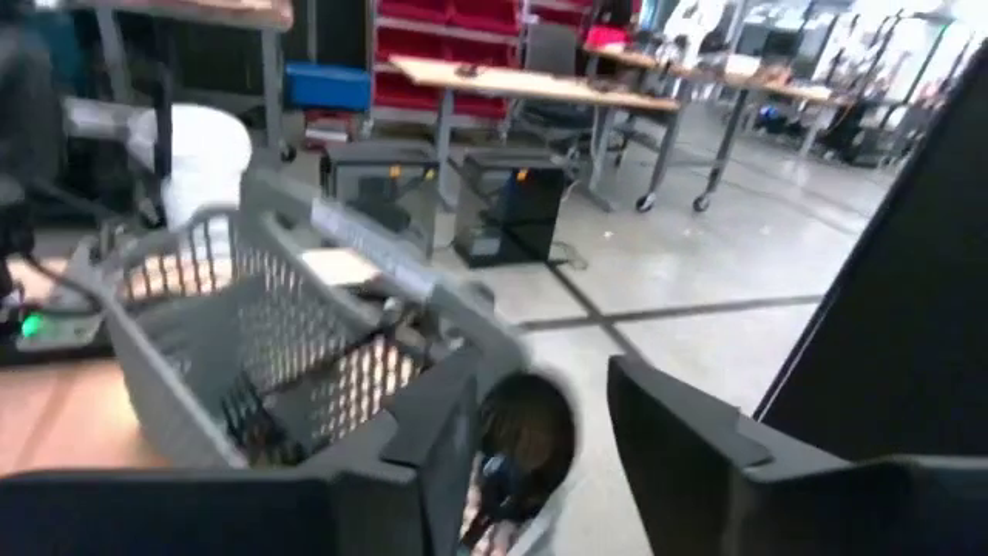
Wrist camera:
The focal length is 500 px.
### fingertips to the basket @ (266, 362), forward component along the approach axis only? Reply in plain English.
To be level with the basket @ (266, 362), the gripper must still advance 0.212 meters.

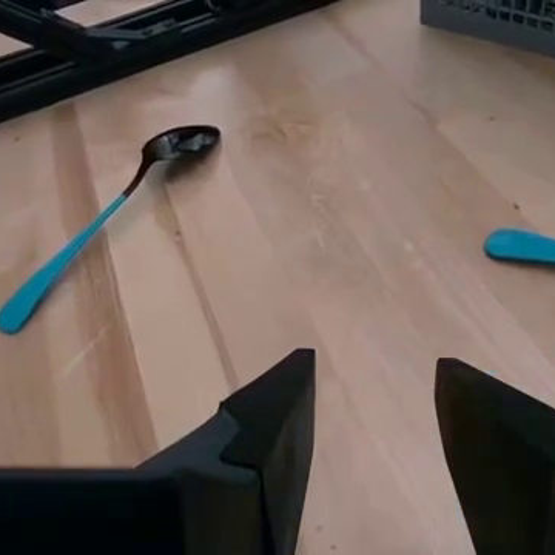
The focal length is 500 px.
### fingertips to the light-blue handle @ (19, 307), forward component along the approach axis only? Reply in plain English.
To be level with the light-blue handle @ (19, 307), the gripper must still advance 0.176 meters.

